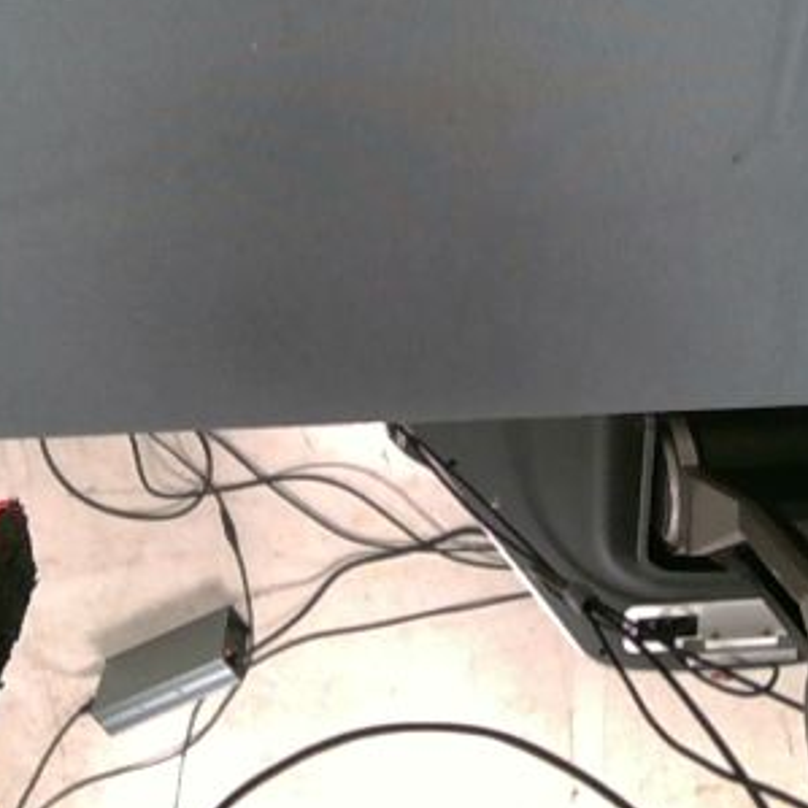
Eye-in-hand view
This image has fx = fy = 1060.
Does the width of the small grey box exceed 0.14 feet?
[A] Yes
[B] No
A
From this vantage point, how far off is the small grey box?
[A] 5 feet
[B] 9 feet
A
